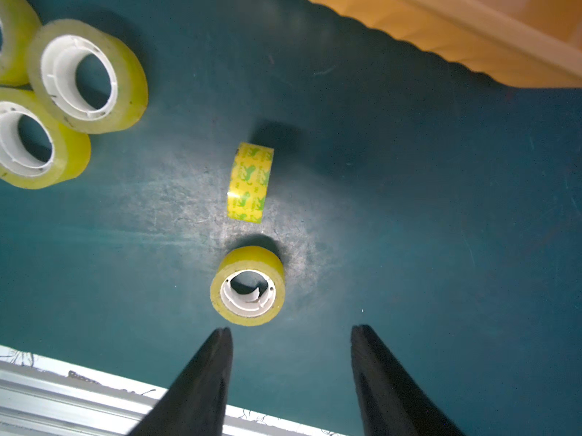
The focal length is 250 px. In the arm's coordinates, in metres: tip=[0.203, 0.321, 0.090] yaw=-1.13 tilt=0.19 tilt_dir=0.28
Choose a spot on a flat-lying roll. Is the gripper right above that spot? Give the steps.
Flat-lying roll: pixel (248, 291)
Going straight down, the gripper lands at: (282, 259)
Offset right in the image ≈ -0.024 m
Offset up in the image ≈ -0.026 m
Image right, in the arm's axes = (cos(yaw), sin(yaw)) = (cos(-1.13), sin(-1.13)) = (0.427, -0.904)
Image up, in the arm's axes = (-sin(yaw), cos(yaw)) = (0.904, 0.427)
Move = offset right * image right + offset up * image up = -0.024 * (0.427, -0.904) + (-0.026) * (0.904, 0.427) = (-0.034, 0.011) m
New position = tip + move = (0.203, 0.321) + (-0.034, 0.011) = (0.169, 0.332) m
Distance to move = sqrt((-0.034)^2 + 0.011^2) = 0.036 m
Lined up (within 0.02 m)? 0.036 >= 0.02, so no
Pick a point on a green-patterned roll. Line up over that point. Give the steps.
Green-patterned roll: pixel (250, 181)
Going straight down, the gripper lands at: (282, 259)
Offset right in the image ≈ -0.017 m
Offset up in the image ≈ 0.055 m
Image right, in the arm's axes = (cos(yaw), sin(yaw)) = (cos(-1.13), sin(-1.13)) = (0.427, -0.904)
Image up, in the arm's axes = (-sin(yaw), cos(yaw)) = (0.904, 0.427)
Move = offset right * image right + offset up * image up = -0.017 * (0.427, -0.904) + 0.055 * (0.904, 0.427) = (0.042, 0.039) m
New position = tip + move = (0.203, 0.321) + (0.042, 0.039) = (0.245, 0.360) m
Distance to move = sqrt(0.042^2 + 0.039^2) = 0.057 m
Lined up already (within 0.02 m)? 0.057 >= 0.02, so no
